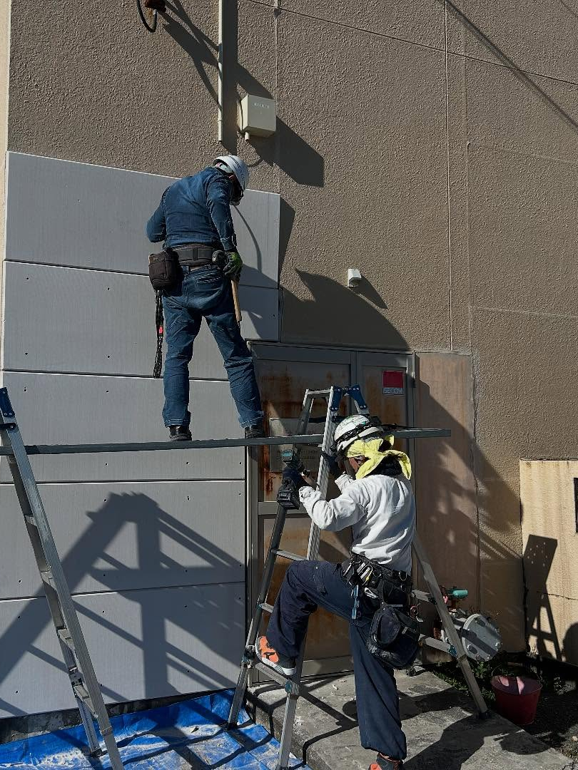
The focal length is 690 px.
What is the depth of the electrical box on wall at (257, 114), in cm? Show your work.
Opposite edges: (247, 94), (247, 139)
Real span ≈ 30.9 cm
Span in the image = 139 - 94 = 45 px
Depth = focal length · real span / span in the image = 690 · 30.9 / 45 = 473.8 cm
